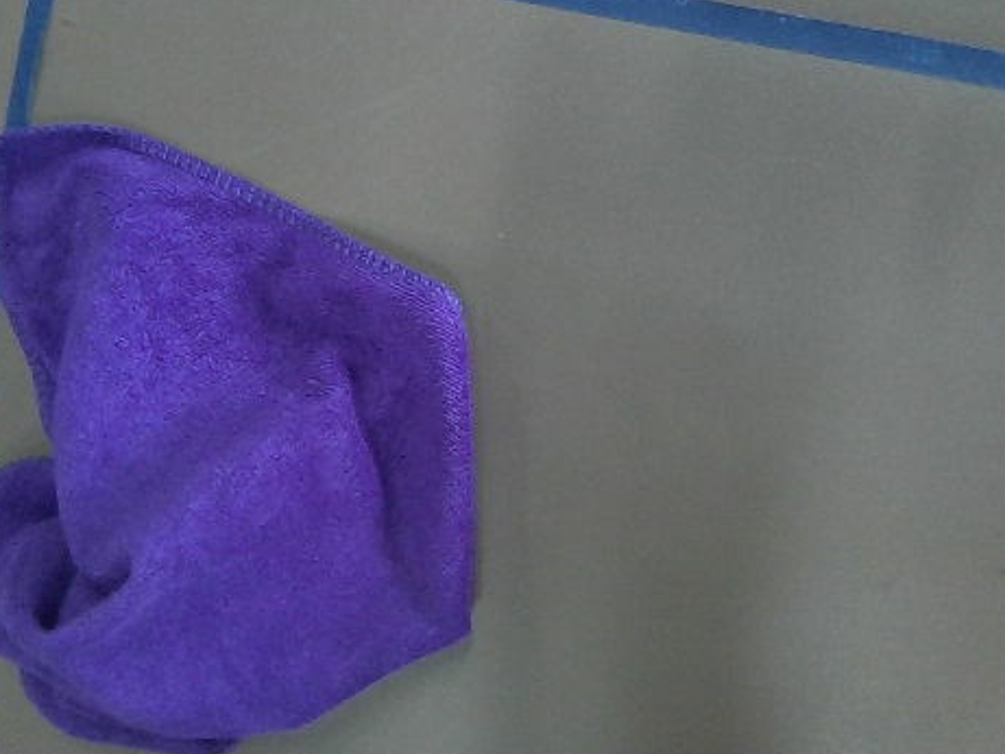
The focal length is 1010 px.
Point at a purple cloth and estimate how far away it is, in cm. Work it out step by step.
Location: (238, 541)
Opposite edges: (46, 431), (472, 472)
Apparent size = √((472 - 46)² + (472 - 431)²) = 428 px
Actual size ≈ 12.7 cm
Depth = focal length × actual size / apparent size = 1010 × 12.7 / 428 = 30.0 cm
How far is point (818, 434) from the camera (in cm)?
29.9
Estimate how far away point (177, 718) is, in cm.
28.1
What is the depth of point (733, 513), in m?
0.305
